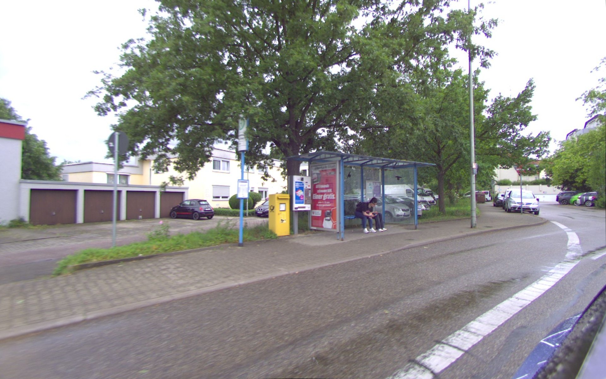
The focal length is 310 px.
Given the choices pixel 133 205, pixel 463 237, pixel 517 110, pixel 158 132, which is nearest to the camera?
pixel 463 237

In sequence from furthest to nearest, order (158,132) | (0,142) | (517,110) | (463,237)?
(0,142)
(517,110)
(158,132)
(463,237)

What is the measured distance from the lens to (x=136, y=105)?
31.3 feet

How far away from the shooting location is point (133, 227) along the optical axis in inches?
694

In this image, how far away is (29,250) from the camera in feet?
36.2

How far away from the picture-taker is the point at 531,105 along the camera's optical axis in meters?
14.3

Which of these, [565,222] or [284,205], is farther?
[565,222]

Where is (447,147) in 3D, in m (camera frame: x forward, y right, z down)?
(18.85, 8.92, -2.25)

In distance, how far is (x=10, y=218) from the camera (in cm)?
1662

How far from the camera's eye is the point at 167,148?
38.0ft

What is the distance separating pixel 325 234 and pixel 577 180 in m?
48.9

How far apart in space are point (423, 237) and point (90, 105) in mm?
11006

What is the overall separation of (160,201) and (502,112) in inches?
912

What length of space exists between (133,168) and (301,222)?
93.0 ft

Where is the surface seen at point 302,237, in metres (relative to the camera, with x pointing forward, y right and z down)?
(9.37, 0.10, 1.48)

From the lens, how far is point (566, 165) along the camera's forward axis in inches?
1434

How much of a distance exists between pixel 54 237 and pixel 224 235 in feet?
35.7

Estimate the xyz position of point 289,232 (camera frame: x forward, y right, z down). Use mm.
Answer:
(9391, -281, 1354)

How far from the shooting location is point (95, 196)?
67.0 ft

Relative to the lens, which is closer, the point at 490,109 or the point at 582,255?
the point at 582,255

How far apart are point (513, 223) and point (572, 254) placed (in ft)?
18.3

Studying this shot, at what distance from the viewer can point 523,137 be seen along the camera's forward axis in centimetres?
1486
